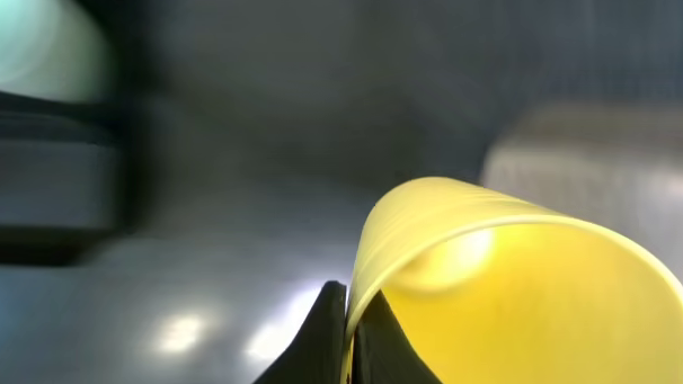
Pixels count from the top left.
Say how much deeper pixel (383, 178) sits than the yellow cup @ (508, 294).
[1] 13.7 cm
[2] 19.7 cm
1
When you look at this picture and think about how far things are from the camera, which would you say is nearer, pixel (2, 375) or pixel (571, 44)?
[1] pixel (571, 44)
[2] pixel (2, 375)
2
If you stretched a string from pixel (523, 141) straight to the yellow cup @ (508, 294), how long would it be?
[1] 6.8 cm
[2] 11.3 cm
[3] 19.0 cm
[4] 4.1 cm
3
How far is pixel (523, 141) from where the picture was taken?
[1] 29.3 cm
[2] 16.2 cm
[3] 8.9 cm
[4] 4.9 cm
1
